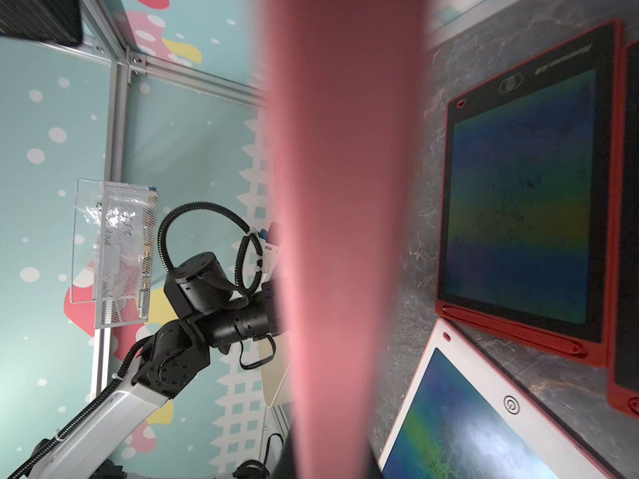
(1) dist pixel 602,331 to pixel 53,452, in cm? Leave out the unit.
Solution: 57.4
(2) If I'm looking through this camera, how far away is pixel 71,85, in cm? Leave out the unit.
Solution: 59.9
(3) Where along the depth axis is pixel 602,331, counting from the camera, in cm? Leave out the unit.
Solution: 18.3
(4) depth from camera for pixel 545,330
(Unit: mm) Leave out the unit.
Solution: 213
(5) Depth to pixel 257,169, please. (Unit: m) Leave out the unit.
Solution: 0.761
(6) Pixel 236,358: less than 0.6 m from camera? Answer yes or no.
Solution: No.
